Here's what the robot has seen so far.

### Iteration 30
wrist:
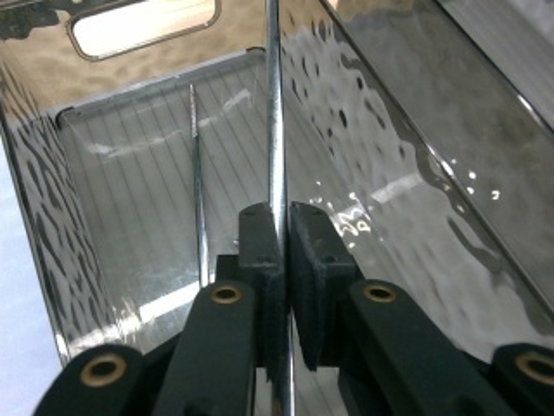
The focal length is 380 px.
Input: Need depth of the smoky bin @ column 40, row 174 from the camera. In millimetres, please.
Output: Approximately 157 mm.

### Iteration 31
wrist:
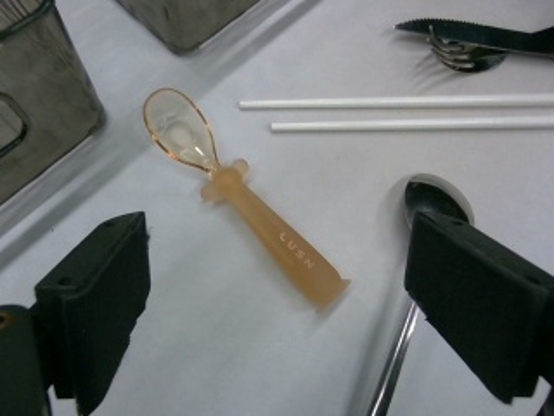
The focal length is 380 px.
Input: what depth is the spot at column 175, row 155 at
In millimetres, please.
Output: Approximately 188 mm.
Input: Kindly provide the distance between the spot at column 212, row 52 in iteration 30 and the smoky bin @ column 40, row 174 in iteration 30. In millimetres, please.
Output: Approximately 143 mm.
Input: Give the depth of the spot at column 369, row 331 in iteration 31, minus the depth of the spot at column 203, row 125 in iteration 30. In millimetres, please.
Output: -59 mm.
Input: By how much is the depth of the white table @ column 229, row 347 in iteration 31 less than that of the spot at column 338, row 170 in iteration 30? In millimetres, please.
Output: 66 mm.
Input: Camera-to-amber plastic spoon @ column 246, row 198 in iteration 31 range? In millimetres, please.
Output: Approximately 177 mm.
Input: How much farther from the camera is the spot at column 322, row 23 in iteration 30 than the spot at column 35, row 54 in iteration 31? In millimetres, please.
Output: 64 mm.
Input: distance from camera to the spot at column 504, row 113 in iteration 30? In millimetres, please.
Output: Approximately 179 mm.
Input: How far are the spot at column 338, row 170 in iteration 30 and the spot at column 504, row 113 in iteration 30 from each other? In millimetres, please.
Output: Approximately 87 mm.
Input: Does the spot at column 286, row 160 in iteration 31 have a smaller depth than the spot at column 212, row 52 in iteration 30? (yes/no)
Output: Yes.
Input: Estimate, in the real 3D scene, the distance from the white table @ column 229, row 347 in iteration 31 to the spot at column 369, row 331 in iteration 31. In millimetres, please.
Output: Approximately 64 mm.
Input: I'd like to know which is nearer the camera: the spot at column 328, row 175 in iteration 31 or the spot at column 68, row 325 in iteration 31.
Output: The spot at column 68, row 325 in iteration 31.
